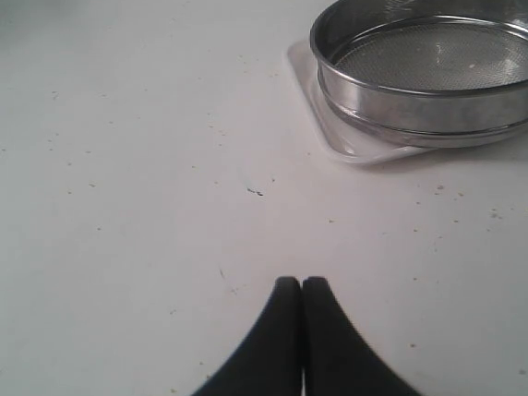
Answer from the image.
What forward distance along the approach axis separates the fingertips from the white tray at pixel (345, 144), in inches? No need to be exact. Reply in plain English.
Along where the gripper points, the separation between its tips and the white tray at pixel (345, 144) is 9 inches.
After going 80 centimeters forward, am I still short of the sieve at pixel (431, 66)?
No.
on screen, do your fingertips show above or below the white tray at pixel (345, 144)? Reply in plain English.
In the photo, the fingertips are below the white tray at pixel (345, 144).
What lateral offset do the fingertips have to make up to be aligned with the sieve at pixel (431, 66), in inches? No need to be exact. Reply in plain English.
Centering the tool tip on the sieve at pixel (431, 66) calls for a sideways translation of 5 inches right.
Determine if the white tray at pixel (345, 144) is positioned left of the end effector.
No.
